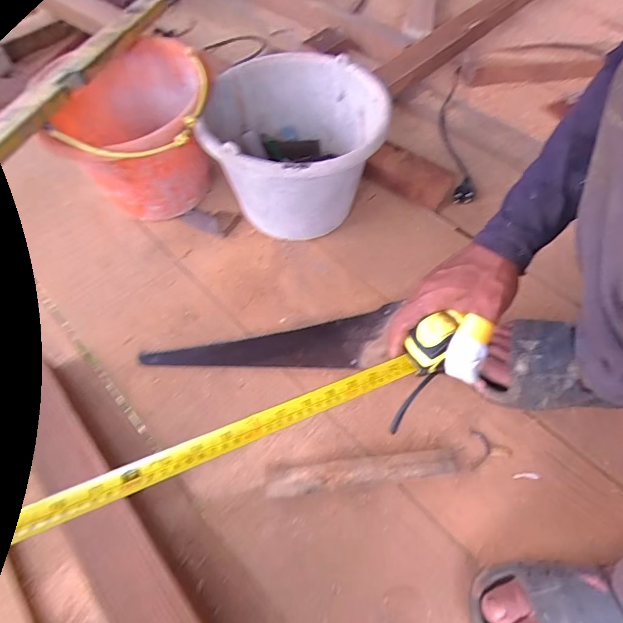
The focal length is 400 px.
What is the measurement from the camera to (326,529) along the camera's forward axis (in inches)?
18.24

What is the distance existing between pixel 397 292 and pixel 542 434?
0.893 ft

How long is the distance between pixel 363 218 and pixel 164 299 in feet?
1.201

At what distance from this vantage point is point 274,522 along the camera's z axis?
0.468 meters

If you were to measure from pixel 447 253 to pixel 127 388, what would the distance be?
53.5 centimetres

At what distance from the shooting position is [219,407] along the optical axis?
21.27 inches

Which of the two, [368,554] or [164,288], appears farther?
[164,288]

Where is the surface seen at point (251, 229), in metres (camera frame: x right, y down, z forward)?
(-0.103, -0.139, 0.687)

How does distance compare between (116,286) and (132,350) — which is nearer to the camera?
(132,350)

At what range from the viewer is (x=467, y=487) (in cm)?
49.0

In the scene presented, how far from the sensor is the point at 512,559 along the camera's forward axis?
0.453 m

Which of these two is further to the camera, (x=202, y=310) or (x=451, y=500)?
(x=202, y=310)

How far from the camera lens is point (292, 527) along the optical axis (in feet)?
1.522

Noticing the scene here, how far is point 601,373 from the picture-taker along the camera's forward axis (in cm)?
44.9

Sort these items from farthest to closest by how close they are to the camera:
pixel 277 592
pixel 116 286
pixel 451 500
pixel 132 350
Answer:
pixel 116 286 → pixel 132 350 → pixel 451 500 → pixel 277 592

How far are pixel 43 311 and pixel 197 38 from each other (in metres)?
0.826

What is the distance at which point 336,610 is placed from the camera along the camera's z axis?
1.394 ft

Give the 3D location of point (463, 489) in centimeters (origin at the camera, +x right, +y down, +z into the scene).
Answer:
(18.6, 21.7, 49.0)

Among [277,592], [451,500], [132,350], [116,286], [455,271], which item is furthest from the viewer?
[116,286]

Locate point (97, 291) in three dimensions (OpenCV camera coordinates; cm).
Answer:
(-33.4, -3.2, 62.8)

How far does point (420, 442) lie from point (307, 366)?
177mm

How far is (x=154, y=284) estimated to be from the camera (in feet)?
2.076

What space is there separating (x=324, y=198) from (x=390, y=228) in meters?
0.165
